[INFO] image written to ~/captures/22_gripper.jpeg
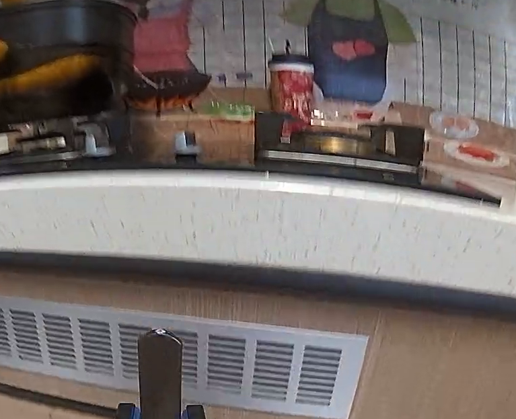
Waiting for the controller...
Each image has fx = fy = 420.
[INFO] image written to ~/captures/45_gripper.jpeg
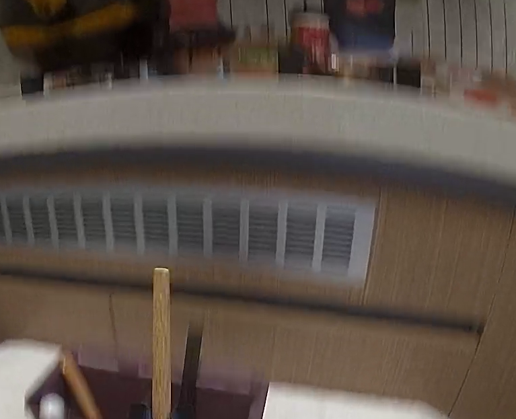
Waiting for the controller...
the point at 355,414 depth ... 0.419 m
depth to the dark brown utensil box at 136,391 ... 0.325 m
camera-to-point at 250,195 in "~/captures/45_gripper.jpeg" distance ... 0.408 m
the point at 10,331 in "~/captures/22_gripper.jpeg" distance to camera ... 0.325 m
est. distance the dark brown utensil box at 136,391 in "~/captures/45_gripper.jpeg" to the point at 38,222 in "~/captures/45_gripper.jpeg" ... 0.250 m
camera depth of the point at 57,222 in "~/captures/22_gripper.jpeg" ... 0.275 m
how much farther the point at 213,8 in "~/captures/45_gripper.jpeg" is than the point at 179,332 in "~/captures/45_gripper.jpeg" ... 0.422 m
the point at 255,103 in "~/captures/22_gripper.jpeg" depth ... 0.829 m
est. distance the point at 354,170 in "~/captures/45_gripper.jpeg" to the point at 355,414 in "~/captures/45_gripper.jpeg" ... 0.263 m
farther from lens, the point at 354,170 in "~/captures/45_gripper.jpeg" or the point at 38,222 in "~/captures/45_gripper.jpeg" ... The point at 38,222 in "~/captures/45_gripper.jpeg"
